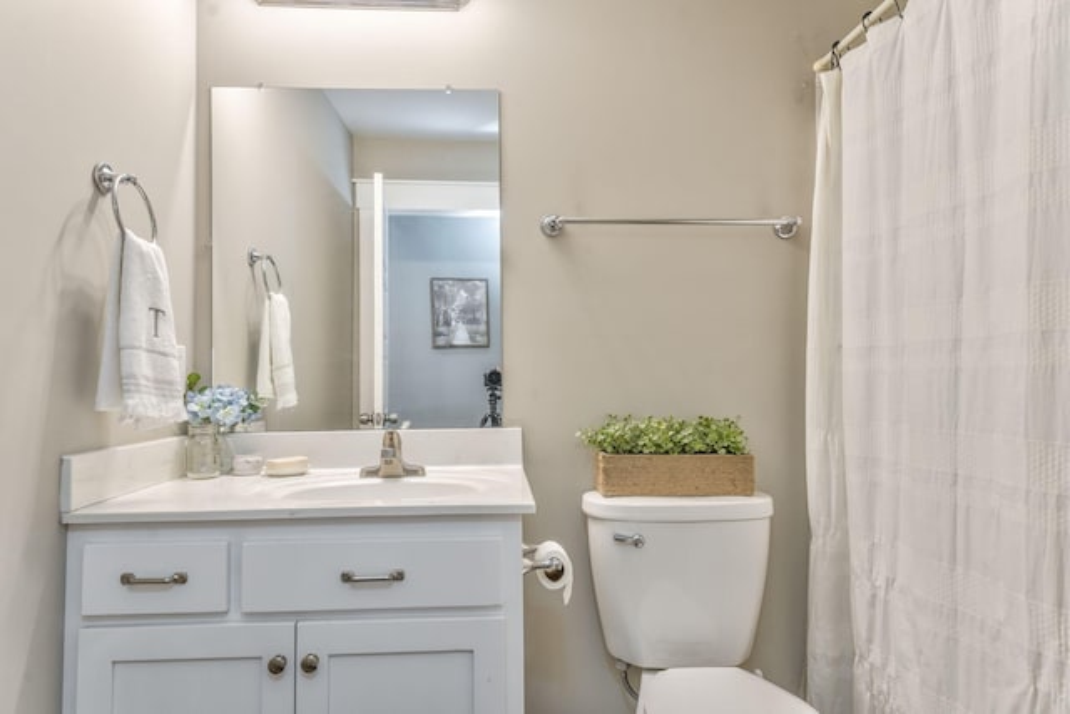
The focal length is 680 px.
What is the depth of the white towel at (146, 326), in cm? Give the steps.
Opposite edges: (155, 241), (135, 420)
Physical size ≈ 34.6 cm
Apparent size = √((155 − 135)² + (420 − 241)²) = 180 px
Depth = focal length × physical size / apparent size = 680 × 34.6 / 180 = 130.7 cm
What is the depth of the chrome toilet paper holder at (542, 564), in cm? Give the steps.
Opposite edges: (523, 566), (564, 565)
Physical size ≈ 8.5 cm
Apparent size = √((564 − 523)² + (566 − 565)²) = 41 px
Depth = focal length × physical size / apparent size = 680 × 8.5 / 41 = 141.0 cm
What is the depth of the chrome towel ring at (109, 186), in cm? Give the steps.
Opposite edges: (102, 162), (152, 241)
Physical size ≈ 18.7 cm
Apparent size = √((152 − 102)² + (241 − 162)²) = 93 px
Depth = focal length × physical size / apparent size = 680 × 18.7 / 93 = 136.7 cm
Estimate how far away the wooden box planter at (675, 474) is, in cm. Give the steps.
Opposite edges: (596, 474), (754, 474)
Physical size ≈ 38.8 cm
Apparent size = 754 − 596 = 158 px
Depth = focal length × physical size / apparent size = 680 × 38.8 / 158 = 167.0 cm
